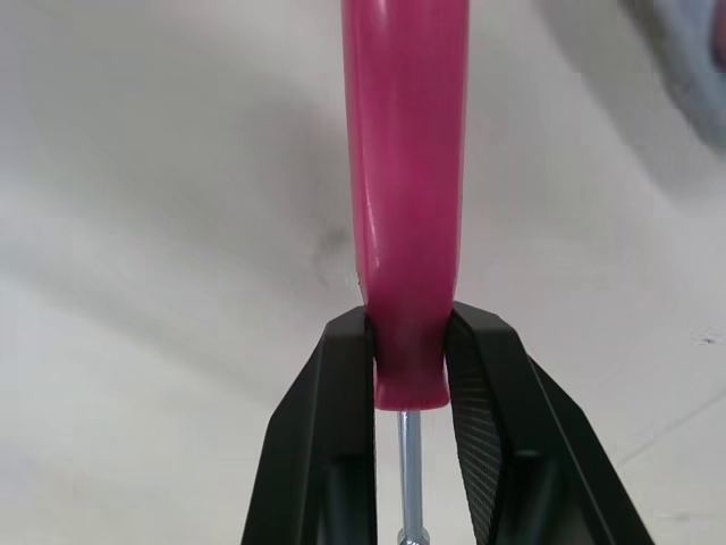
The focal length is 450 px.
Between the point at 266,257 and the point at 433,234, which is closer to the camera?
the point at 433,234

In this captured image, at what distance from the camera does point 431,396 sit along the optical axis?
95mm

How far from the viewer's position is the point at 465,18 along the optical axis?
74mm

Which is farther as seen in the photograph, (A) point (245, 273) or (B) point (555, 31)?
(A) point (245, 273)

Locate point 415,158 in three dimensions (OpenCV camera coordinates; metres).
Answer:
(0.009, -0.020, 0.077)

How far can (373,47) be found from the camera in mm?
72

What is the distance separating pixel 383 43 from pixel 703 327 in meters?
0.184

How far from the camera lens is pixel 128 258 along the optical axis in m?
0.151

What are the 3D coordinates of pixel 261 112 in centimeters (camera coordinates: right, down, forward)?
(-2.9, -4.6, 12.6)

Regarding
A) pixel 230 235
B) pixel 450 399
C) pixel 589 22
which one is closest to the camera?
pixel 450 399

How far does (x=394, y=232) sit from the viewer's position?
8.1 cm

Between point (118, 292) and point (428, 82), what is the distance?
134mm

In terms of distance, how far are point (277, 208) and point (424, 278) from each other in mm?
71

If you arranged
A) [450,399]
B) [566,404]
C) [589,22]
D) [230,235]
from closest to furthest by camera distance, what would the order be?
1. [566,404]
2. [450,399]
3. [589,22]
4. [230,235]

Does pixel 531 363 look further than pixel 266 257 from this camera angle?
No

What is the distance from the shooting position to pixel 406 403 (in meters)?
0.095

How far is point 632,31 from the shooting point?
118 millimetres

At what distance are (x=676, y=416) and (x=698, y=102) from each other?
0.504 feet

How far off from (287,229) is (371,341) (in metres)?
0.074

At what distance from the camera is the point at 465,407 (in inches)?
3.14

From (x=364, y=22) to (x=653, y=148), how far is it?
114 mm

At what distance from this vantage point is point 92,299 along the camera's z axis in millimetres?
158

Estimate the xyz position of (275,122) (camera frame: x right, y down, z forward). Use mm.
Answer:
(-25, -44, 127)
